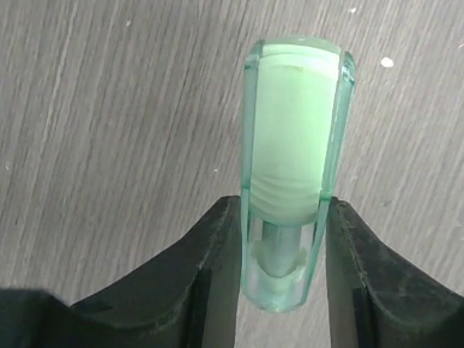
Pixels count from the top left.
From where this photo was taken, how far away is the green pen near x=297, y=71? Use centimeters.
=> Roughly 11.9 centimeters from the viewpoint.
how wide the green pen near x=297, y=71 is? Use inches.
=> 1.0 inches, roughly.
